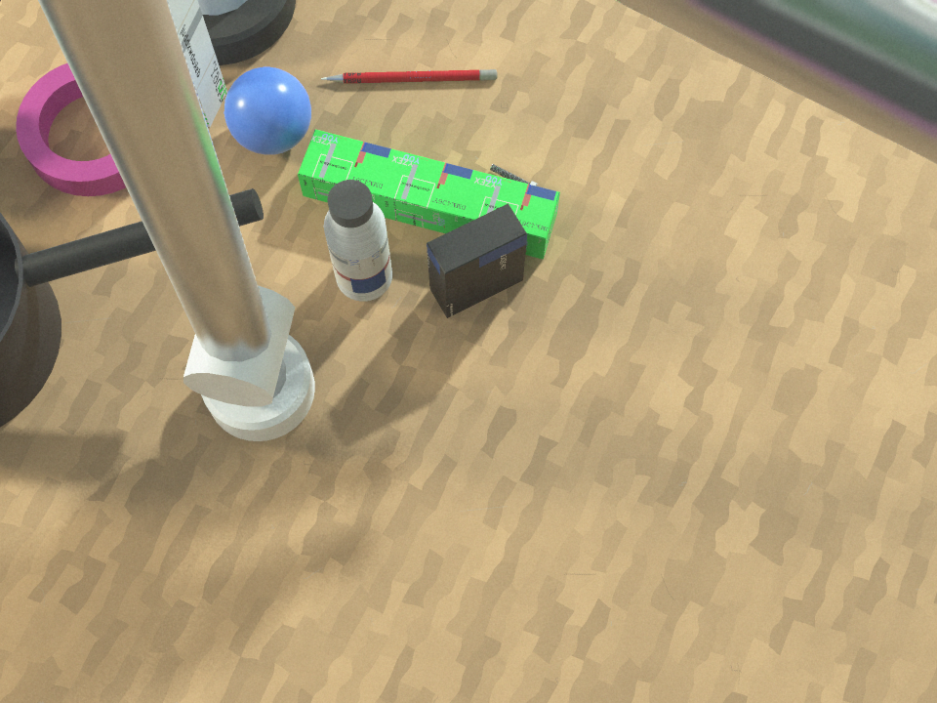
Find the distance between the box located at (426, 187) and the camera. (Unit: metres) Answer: 0.948
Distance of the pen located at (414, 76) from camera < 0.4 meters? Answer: No.
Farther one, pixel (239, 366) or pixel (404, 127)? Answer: pixel (404, 127)
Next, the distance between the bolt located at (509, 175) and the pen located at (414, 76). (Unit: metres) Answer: 0.118
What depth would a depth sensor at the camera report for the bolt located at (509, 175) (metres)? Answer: 0.985
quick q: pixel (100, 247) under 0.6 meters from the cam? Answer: No.
